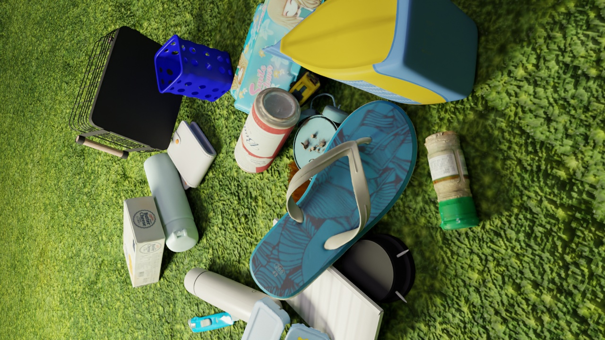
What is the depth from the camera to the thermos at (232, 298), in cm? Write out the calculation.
Edges: (190, 269), (281, 306)
Real size parallel to the image plane: about 17.1 cm
Size in the image = sqrt((281 - 190)^2 + (306 - 269)^2) = 98 px
Focal length: about 430 px
Distance = focal length * real size / size in the image = 430 * 17.1 / 98 = 75.0 cm
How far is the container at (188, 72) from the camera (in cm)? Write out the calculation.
Edges: (154, 68), (232, 68)
Real size parallel to the image plane: about 14.4 cm
Size in the image = 232 - 154 = 78 px
Distance = focal length * real size / size in the image = 430 * 14.4 / 78 = 79.4 cm
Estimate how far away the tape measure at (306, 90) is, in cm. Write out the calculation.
Edges: (295, 97), (317, 75)
Real size parallel to the image plane: about 4.6 cm
Size in the image = sqrt((317 - 295)^2 + (97 - 75)^2) = 31 px
Distance = focal length * real size / size in the image = 430 * 4.6 / 31 = 63.8 cm
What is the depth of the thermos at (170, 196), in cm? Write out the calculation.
Edges: (157, 153), (185, 250)
Real size parallel to the image plane: about 20.8 cm
Size in the image = sqrt((185 - 157)^2 + (250 - 153)^2) = 101 px
Distance = focal length * real size / size in the image = 430 * 20.8 / 101 = 88.6 cm
